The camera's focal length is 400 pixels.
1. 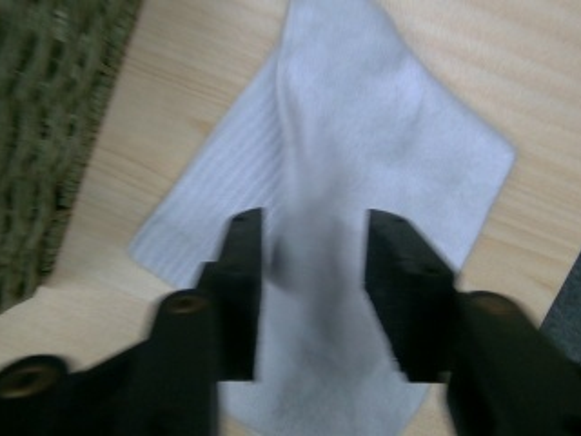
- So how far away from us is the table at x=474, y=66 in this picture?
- 13.3cm
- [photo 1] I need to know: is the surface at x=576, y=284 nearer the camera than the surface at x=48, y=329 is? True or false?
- false
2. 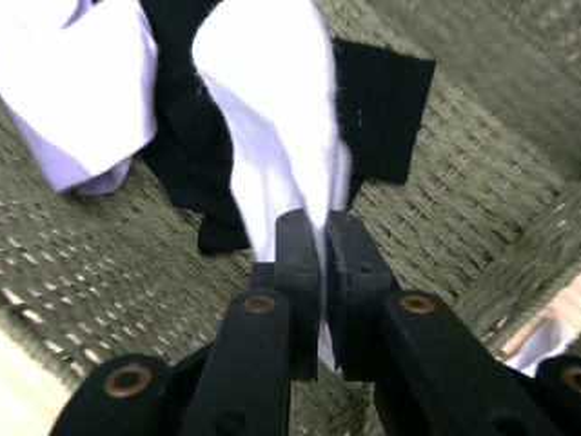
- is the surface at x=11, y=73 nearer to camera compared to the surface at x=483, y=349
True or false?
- false
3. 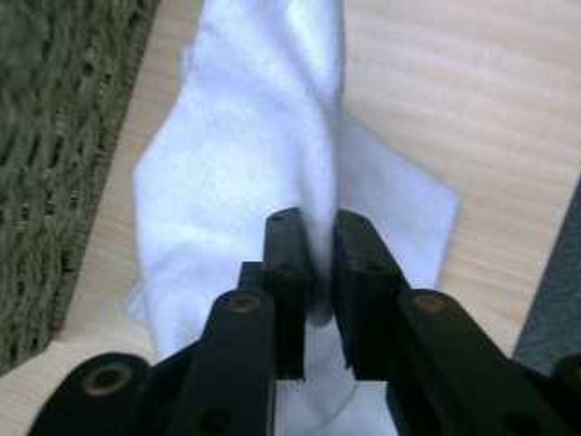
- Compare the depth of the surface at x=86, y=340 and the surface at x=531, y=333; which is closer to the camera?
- the surface at x=86, y=340
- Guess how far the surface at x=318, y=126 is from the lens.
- 10.2cm
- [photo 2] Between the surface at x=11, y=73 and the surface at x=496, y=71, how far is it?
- 27.2cm
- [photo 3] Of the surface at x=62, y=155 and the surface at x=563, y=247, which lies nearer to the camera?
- the surface at x=62, y=155
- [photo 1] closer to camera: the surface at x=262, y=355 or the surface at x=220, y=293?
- the surface at x=220, y=293
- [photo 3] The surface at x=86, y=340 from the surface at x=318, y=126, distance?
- 13.8cm
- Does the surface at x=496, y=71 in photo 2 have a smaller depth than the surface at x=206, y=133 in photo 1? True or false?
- false
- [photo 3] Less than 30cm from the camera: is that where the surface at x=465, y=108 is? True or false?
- true
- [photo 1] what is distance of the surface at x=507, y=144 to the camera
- 13.4cm
